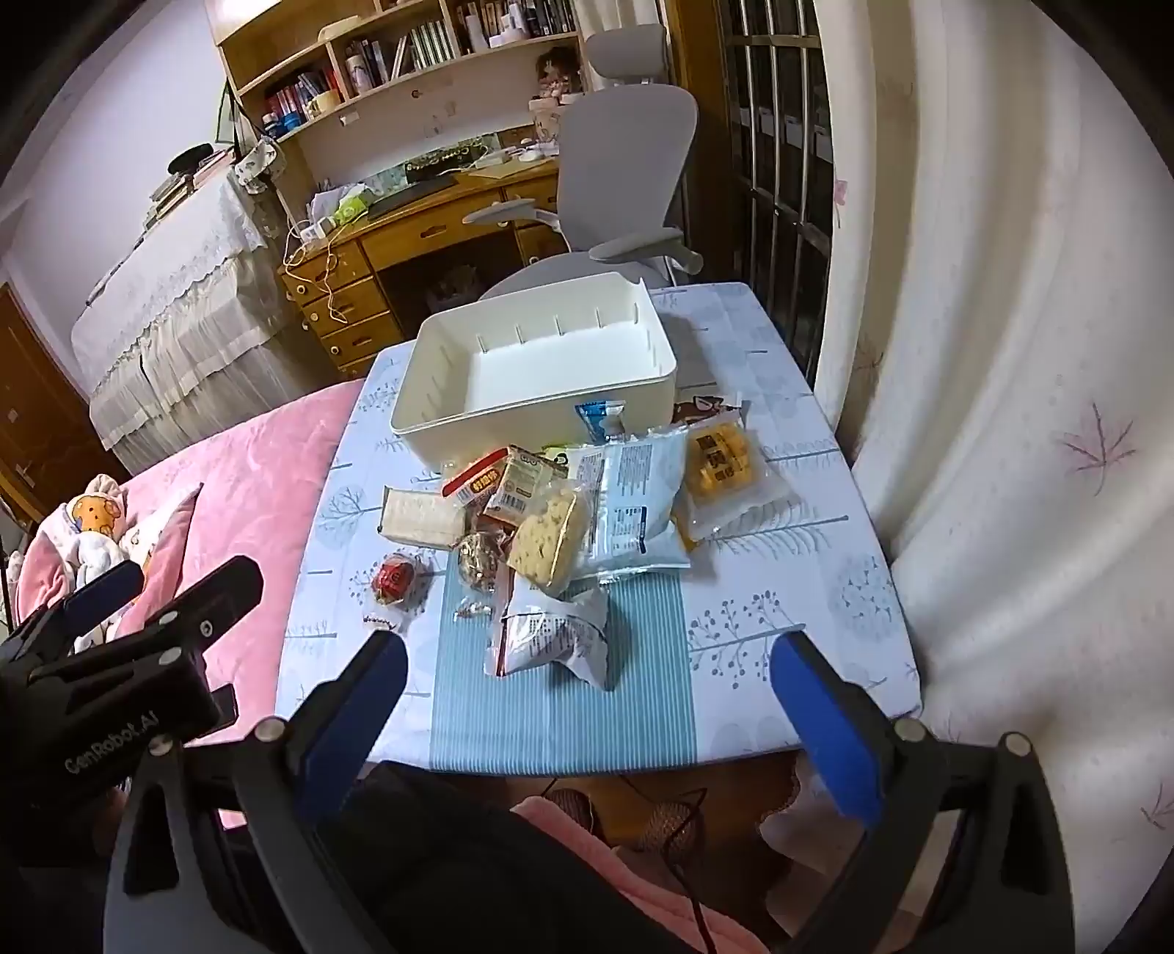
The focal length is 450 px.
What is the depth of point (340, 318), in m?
1.328
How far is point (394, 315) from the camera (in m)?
1.386
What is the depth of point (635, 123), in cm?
76.9
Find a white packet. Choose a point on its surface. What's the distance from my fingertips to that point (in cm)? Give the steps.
Where the fingertips would meet: pixel (592, 629), depth ≈ 12.9 cm
White packet: pixel (532, 627), depth ≈ 32.6 cm
Ahead = object depth - fingertip depth = 32.6 - 12.9 = 19.7 cm
Right of the fingertips ≈ -4.3 cm
Down from the fingertips ≈ 5.5 cm
Straight-line distance = sqrt(ahead^2 + right^2 + down^2) = sqrt(19.7^2 + (-4.3)^2 + 5.5^2) = 20.9 cm
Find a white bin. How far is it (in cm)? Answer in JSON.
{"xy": [499, 372], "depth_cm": 60.5}
